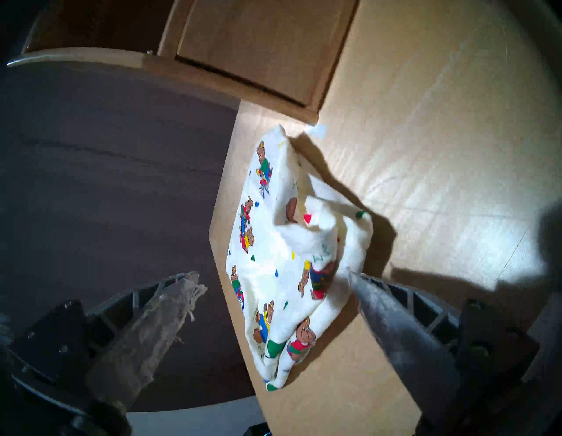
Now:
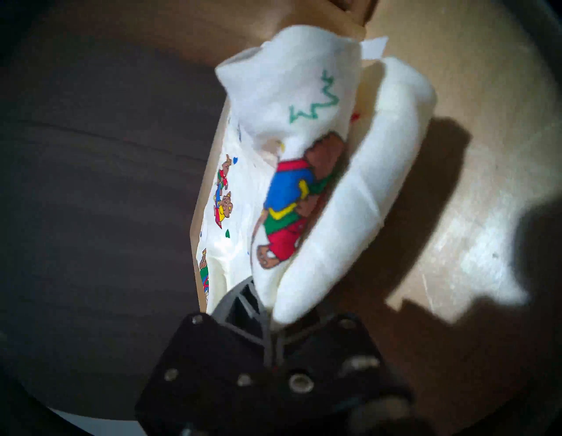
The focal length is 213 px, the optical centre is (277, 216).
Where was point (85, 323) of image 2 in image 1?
hidden
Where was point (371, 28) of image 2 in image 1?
[321, 115]
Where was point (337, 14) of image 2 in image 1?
[301, 111]
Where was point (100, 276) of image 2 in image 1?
[121, 281]
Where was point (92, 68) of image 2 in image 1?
[105, 94]
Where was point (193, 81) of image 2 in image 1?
[199, 104]
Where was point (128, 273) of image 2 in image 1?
[147, 276]
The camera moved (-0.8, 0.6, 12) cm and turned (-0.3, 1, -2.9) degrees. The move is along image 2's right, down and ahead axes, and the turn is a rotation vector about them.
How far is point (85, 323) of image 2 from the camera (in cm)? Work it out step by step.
Match in image 1: hidden, so can't triangulate
Depth: about 104.7 cm
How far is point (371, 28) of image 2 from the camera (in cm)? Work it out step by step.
Match in image 1: (321, 115)
Lens distortion: too large to triangulate
Depth: about 11.1 cm
